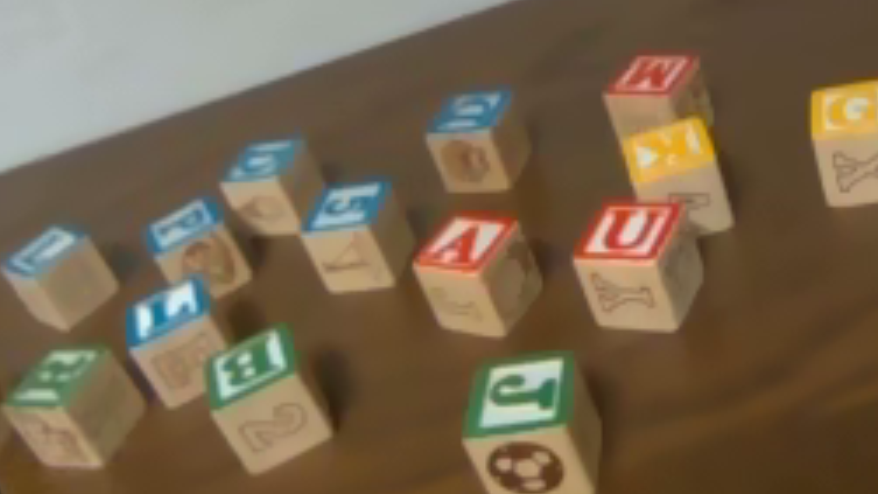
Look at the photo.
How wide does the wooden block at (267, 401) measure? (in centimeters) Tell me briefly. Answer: The width of the wooden block at (267, 401) is 3.3 centimeters.
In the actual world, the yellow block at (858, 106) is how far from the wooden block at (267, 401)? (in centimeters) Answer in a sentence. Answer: The segment joining the yellow block at (858, 106) and the wooden block at (267, 401) has a length of 21.8 centimeters.
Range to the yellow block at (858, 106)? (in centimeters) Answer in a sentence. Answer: The yellow block at (858, 106) appears at a camera distance of 38.8 centimeters.
